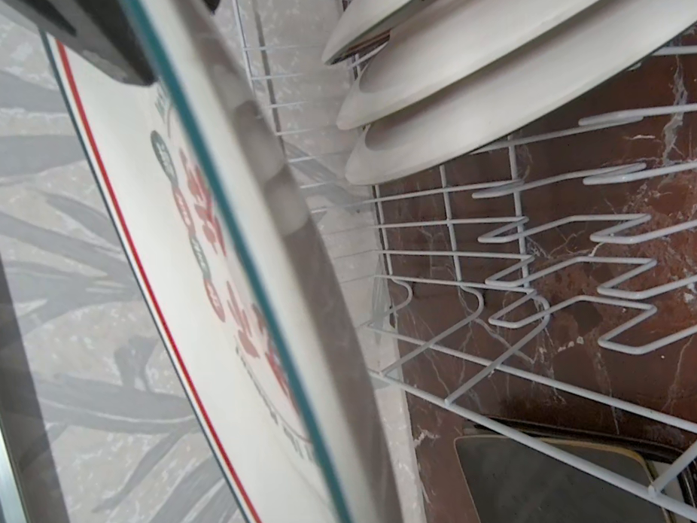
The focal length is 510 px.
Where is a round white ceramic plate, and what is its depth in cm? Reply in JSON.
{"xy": [591, 48], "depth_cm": 16.2}
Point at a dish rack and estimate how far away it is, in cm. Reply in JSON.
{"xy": [500, 251], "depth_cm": 42.4}
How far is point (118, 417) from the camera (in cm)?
48.3
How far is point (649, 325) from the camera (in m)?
0.33
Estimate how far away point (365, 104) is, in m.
0.21
